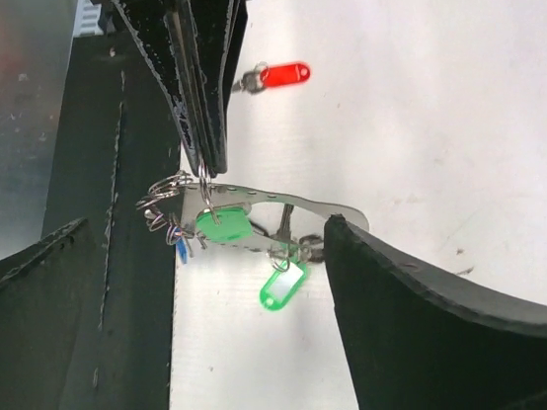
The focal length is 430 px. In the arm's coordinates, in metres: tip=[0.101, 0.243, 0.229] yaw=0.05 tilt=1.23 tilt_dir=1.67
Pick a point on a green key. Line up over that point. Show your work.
Green key: pixel (233, 229)
Spot straight below the gripper: (249, 285)
Error right in the image ≈ 0.004 m
Error up in the image ≈ 0.010 m
Image right, in the arm's axes = (cos(yaw), sin(yaw)) = (cos(0.05), sin(0.05)) = (0.999, 0.050)
Image up, in the arm's axes = (-sin(yaw), cos(yaw)) = (-0.050, 0.999)
Move = error right * image right + error up * image up = 0.004 * (0.999, 0.050) + 0.010 * (-0.050, 0.999) = (0.003, 0.010) m
Target = tip + move = (0.101, 0.243) + (0.003, 0.010) = (0.104, 0.253) m
Distance to move = sqrt(0.003^2 + 0.010^2) = 0.010 m
Lined up before moving (within 0.02 m)? 0.010 < 0.02, so yes
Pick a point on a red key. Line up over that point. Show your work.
Red key: pixel (285, 74)
Spot straight below the gripper: (249, 285)
Error right in the image ≈ 0.042 m
Error up in the image ≈ 0.195 m
Image right, in the arm's axes = (cos(yaw), sin(yaw)) = (cos(0.05), sin(0.05)) = (0.999, 0.050)
Image up, in the arm's axes = (-sin(yaw), cos(yaw)) = (-0.050, 0.999)
Move = error right * image right + error up * image up = 0.042 * (0.999, 0.050) + 0.195 * (-0.050, 0.999) = (0.032, 0.197) m
Target = tip + move = (0.101, 0.243) + (0.032, 0.197) = (0.133, 0.440) m
Distance to move = sqrt(0.032^2 + 0.197^2) = 0.200 m
Lined up before moving (within 0.02 m)? 0.200 >= 0.02, so no
